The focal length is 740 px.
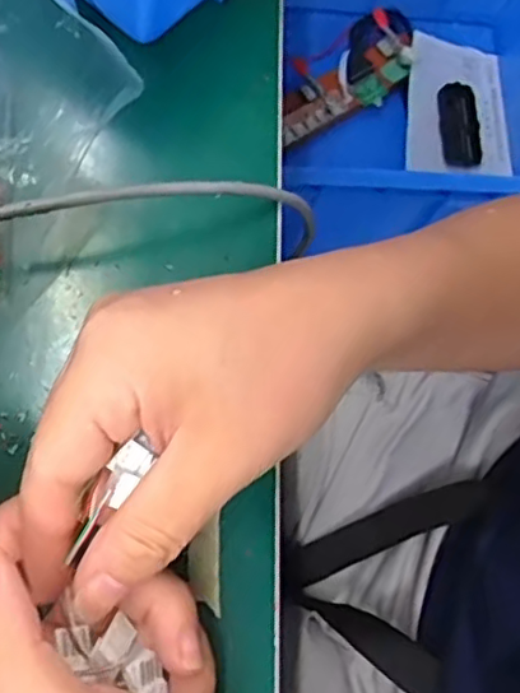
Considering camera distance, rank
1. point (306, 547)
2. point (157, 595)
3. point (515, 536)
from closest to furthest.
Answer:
point (157, 595)
point (515, 536)
point (306, 547)

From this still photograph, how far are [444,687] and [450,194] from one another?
0.452 metres

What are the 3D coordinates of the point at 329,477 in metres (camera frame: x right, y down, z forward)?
(0.046, 0.088, 0.514)

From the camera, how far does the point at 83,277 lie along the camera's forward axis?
0.348 m

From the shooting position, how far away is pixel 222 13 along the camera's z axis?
0.356 meters

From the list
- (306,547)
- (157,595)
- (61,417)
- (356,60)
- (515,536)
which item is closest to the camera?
(61,417)

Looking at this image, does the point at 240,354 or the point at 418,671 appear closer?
the point at 240,354

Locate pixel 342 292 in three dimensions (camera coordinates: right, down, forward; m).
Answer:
(0.026, -0.018, 0.239)

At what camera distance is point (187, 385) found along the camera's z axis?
213 mm

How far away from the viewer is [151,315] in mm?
217

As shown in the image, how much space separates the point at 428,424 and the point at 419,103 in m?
0.595

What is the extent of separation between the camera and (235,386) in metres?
0.216

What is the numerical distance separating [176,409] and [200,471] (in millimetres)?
22

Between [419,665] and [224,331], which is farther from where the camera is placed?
[419,665]

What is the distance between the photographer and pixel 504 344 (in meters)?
0.344

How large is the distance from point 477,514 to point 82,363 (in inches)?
11.85

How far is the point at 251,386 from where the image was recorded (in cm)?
21.8

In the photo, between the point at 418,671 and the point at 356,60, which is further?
the point at 356,60

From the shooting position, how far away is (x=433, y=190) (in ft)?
2.291

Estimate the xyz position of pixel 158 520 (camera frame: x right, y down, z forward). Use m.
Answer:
(-0.030, 0.051, 0.220)

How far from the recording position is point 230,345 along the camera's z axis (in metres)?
0.218

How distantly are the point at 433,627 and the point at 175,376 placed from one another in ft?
0.929

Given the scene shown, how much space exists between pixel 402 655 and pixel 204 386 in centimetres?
27.1
